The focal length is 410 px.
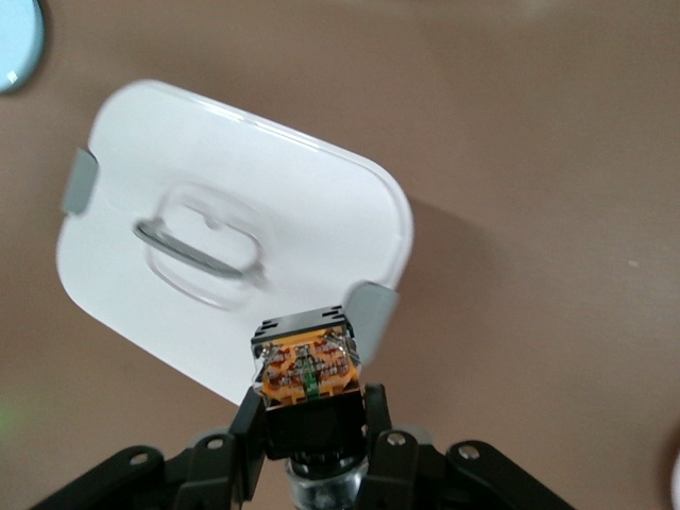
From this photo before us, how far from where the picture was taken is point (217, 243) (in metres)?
0.363

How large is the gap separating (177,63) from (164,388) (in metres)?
0.443

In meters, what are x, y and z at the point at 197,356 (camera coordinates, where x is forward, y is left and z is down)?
(0.372, 0.132, 0.090)

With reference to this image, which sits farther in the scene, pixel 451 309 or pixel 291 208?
pixel 451 309

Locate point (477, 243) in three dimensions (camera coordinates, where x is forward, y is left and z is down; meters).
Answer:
(0.442, -0.145, -0.014)

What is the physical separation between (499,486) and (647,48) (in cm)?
46.9

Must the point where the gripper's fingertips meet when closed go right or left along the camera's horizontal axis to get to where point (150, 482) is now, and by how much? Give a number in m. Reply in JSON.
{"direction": "left", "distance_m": 0.038}

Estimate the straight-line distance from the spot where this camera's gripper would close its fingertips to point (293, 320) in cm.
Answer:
3.5

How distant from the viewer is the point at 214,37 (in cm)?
53.1

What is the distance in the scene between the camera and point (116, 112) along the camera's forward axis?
15.34 inches

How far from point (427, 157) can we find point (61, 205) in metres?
0.545

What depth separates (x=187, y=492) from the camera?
3.52 inches

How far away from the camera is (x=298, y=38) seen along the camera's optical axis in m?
0.496

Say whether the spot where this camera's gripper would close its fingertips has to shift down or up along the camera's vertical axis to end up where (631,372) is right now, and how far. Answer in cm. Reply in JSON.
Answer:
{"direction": "down", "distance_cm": 5.4}

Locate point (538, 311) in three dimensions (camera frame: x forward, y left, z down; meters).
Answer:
(0.426, -0.203, 0.057)

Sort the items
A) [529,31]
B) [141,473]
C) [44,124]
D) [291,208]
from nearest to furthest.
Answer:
[141,473], [291,208], [529,31], [44,124]

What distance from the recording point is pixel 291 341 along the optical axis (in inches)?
5.84

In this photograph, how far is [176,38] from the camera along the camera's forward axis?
54.8cm

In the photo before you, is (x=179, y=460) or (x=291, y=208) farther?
(x=291, y=208)

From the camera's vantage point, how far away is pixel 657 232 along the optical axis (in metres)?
0.394

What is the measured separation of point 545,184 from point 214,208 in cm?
33.0

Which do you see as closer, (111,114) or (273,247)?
(273,247)

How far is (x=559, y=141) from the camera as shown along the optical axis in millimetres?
417

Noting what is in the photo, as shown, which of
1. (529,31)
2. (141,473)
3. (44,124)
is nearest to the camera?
(141,473)

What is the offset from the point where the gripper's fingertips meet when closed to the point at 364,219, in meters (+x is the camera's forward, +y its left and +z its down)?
(0.157, -0.028, -0.089)

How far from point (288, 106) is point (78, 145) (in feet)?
1.117

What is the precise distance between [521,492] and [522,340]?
14.61 inches
